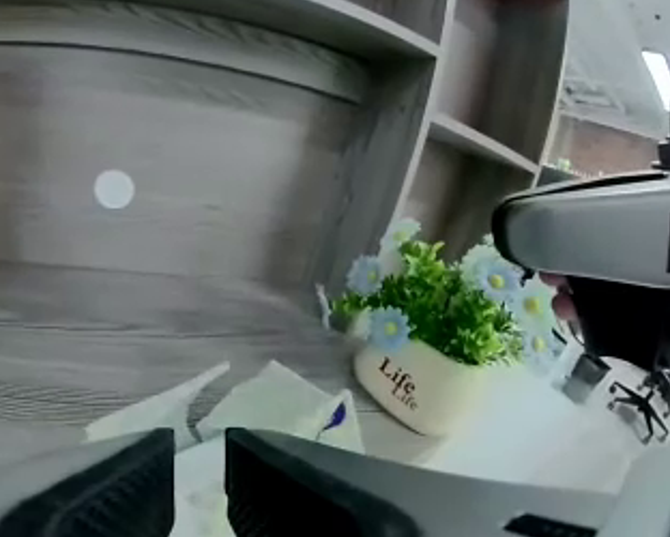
The spot at pixel (376, 102) has a depth from the camera of 405 mm.
Straight-line distance, the spot at pixel (445, 355) to the spot at pixel (400, 392): 53 mm.
The depth at the spot at pixel (421, 342) is 298 mm.
Between the spot at pixel (41, 370) and the spot at pixel (172, 327), the greater distance from the camera belongs to the spot at pixel (172, 327).
Along the camera's viewing axis, the spot at pixel (400, 392) is 309 mm out.
Of the spot at pixel (445, 355) and the spot at pixel (248, 123), the one farther from the camera is the spot at pixel (248, 123).
